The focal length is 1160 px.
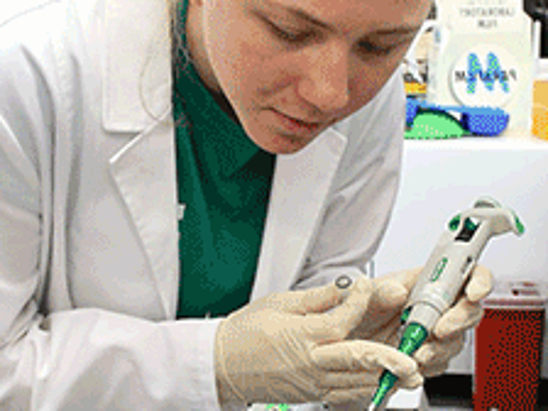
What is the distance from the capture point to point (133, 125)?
4.35 ft

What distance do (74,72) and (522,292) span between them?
0.84 m

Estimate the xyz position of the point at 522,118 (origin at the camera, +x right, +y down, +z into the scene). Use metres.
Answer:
(0.46, -0.16, 2.20)

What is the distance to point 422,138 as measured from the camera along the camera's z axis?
204 centimetres

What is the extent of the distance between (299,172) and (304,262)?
170mm

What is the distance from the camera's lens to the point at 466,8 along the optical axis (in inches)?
88.5

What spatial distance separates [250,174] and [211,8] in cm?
31

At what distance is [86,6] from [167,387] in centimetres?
45

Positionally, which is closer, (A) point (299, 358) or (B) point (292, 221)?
(A) point (299, 358)

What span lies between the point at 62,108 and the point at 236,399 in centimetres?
38

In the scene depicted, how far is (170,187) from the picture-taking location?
53.6 inches

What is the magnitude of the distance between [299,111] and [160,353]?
0.32 metres

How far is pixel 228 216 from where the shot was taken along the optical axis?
1.48 m

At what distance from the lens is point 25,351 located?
1.30 metres

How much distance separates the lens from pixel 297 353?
4.12 ft

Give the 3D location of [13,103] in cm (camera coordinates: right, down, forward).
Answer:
(-29, -11, 126)

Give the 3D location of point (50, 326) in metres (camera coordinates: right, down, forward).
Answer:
(-0.27, 0.14, 1.36)

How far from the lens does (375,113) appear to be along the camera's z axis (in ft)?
5.06

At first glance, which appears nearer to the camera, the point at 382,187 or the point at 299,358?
the point at 299,358

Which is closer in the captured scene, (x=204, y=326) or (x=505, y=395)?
(x=204, y=326)

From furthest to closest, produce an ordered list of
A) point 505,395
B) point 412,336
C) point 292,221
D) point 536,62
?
point 536,62
point 505,395
point 292,221
point 412,336

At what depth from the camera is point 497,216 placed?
1.30 meters

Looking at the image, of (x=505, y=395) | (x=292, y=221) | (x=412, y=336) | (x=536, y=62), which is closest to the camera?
(x=412, y=336)
